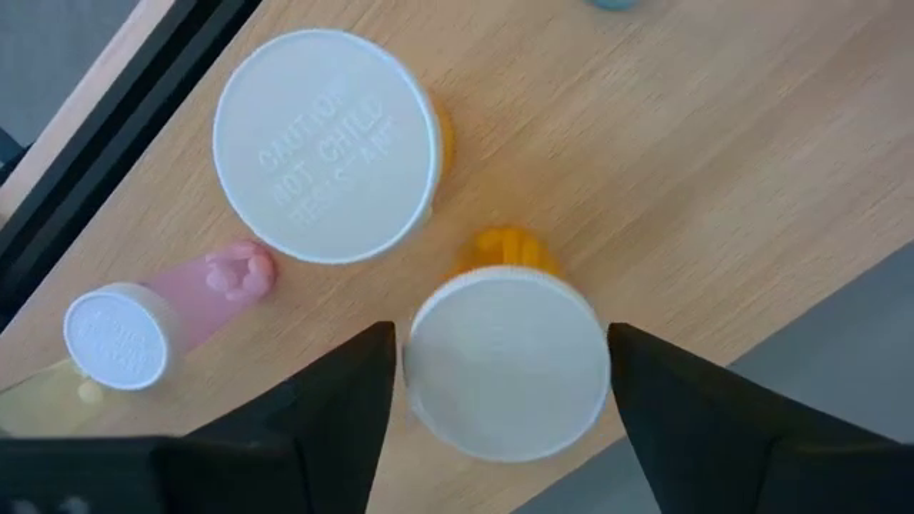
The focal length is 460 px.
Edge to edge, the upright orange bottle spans 4.5 cm.
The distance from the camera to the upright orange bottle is 9.8 cm.
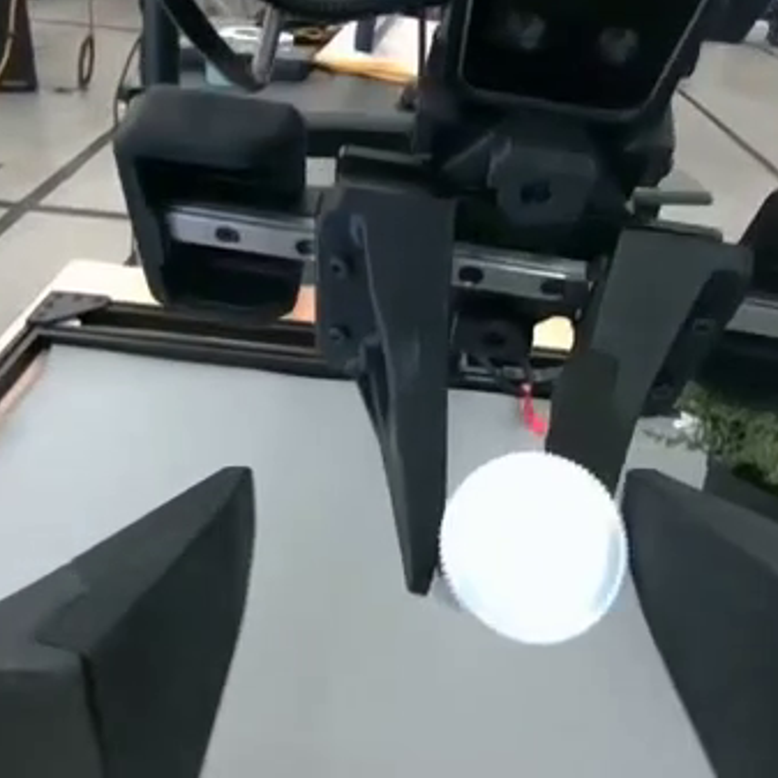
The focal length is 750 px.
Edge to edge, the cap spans 2.6 cm.
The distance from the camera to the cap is 10.4 cm.
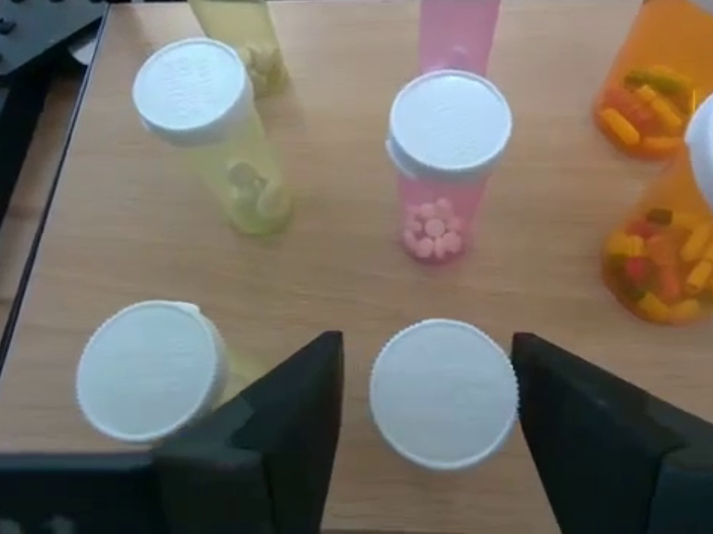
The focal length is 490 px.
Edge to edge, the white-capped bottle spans 2.7 cm.
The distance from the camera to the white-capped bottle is 8.7 cm.
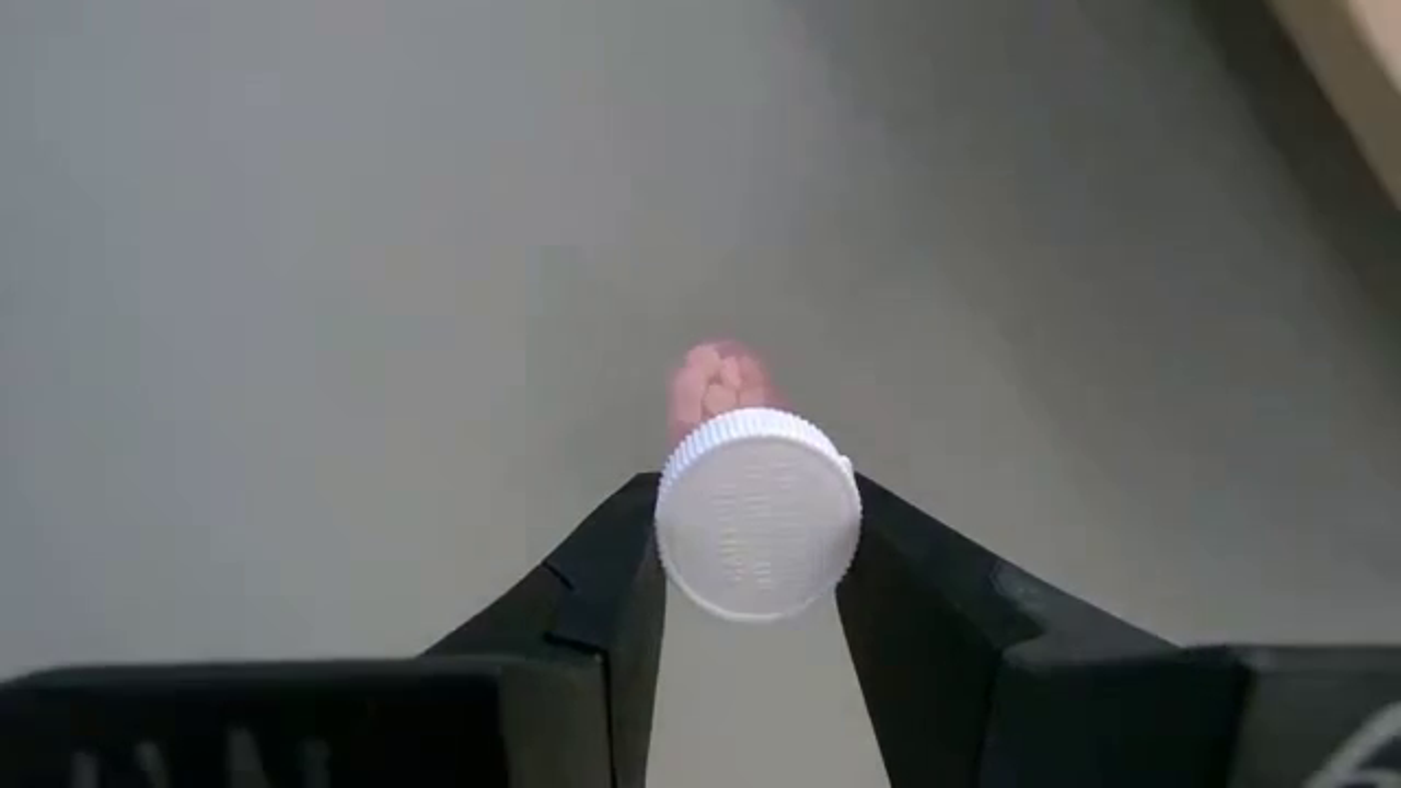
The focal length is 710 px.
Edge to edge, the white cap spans 2.3 cm.
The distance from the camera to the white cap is 7.6 cm.
